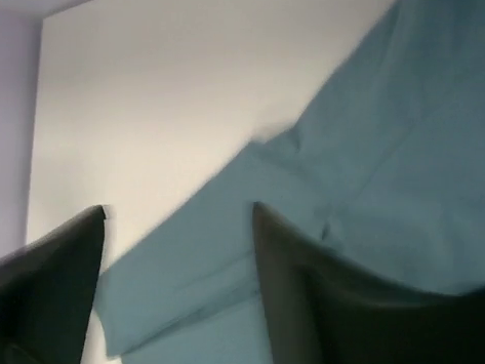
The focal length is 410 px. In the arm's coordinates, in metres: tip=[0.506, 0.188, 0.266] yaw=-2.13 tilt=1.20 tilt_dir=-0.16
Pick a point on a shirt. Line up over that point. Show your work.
Shirt: at (375, 188)
Spot straight below the gripper: (402, 215)
Offset right in the image ≈ -0.017 m
Offset up in the image ≈ 0.023 m
Image right, in the arm's axes = (cos(yaw), sin(yaw)) = (cos(-2.13), sin(-2.13)) = (-0.531, -0.848)
Image up, in the arm's axes = (-sin(yaw), cos(yaw)) = (0.848, -0.531)
Move = offset right · image right + offset up · image up = -0.017 · (-0.531, -0.848) + 0.023 · (0.848, -0.531) = (0.029, 0.002) m
New position = tip + move = (0.506, 0.188) + (0.029, 0.002) = (0.535, 0.190) m
Length of the move = √(0.029² + 0.002²) = 0.029 m
Lined up already (within 0.02 m)? 0.029 ≥ 0.02, so no
